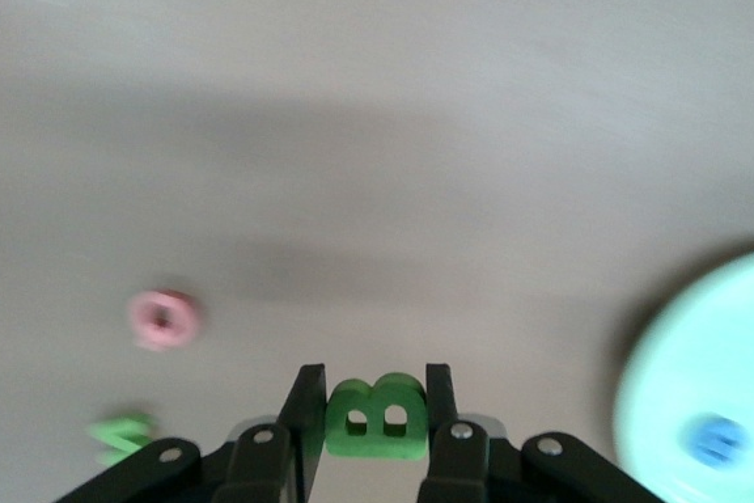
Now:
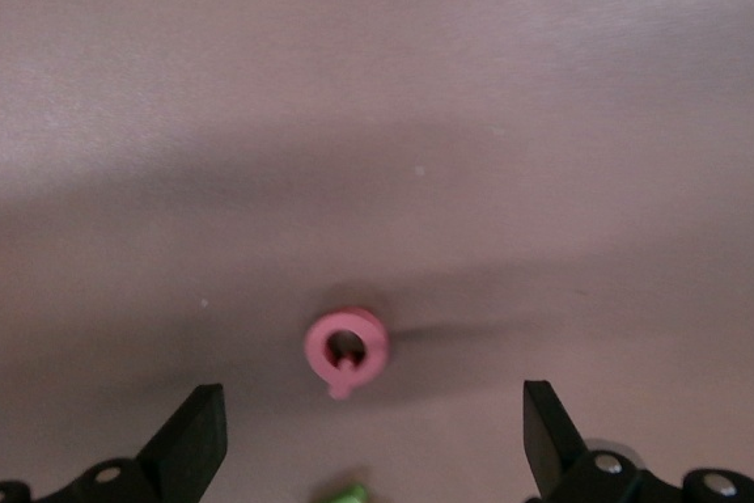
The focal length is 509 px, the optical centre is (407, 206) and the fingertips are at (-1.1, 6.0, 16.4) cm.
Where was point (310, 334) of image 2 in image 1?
[137, 299]
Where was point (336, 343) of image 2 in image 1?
[152, 311]
